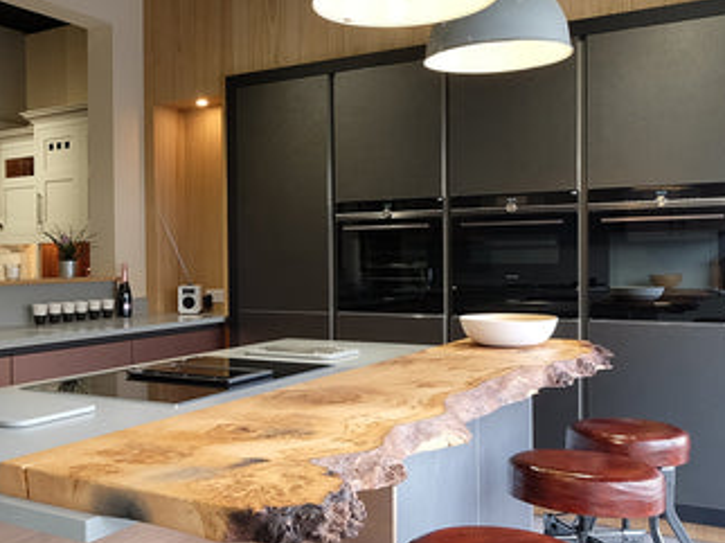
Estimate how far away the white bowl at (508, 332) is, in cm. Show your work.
Opposite edges: (462, 330), (555, 330)
True size ≈ 30.5 cm
Size in pixels = 555 - 462 = 93 px
Focal length ≈ 840 px
Depth = focal length × true size / size in pixels = 840 × 30.5 / 93 = 275.5 cm
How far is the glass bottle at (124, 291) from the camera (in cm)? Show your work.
Opposite edges: (123, 264), (123, 318)
True size ≈ 32.5 cm
Size in pixels = 318 - 264 = 54 px
Depth = focal length × true size / size in pixels = 840 × 32.5 / 54 = 505.6 cm
